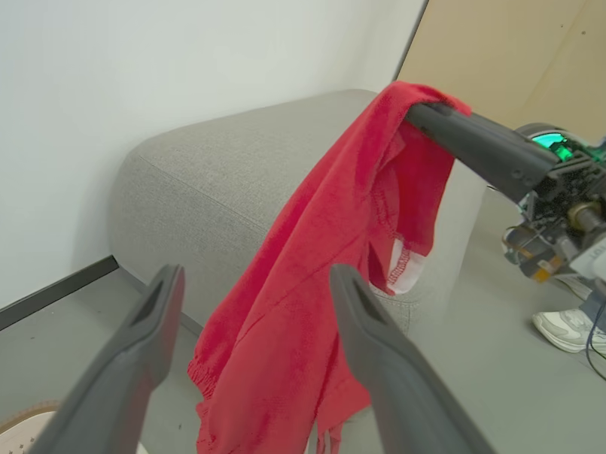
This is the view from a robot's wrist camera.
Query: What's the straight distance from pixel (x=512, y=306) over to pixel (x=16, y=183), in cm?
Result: 119.7 centimeters
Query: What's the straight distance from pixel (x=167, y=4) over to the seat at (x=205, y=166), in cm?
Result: 26.4 centimeters
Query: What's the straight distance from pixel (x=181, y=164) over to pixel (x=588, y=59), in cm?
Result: 163.0 centimeters
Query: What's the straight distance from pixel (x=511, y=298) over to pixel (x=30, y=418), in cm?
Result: 116.6 centimeters
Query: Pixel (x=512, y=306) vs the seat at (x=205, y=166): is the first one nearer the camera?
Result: no
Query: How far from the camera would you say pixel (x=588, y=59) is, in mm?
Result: 1442 millimeters
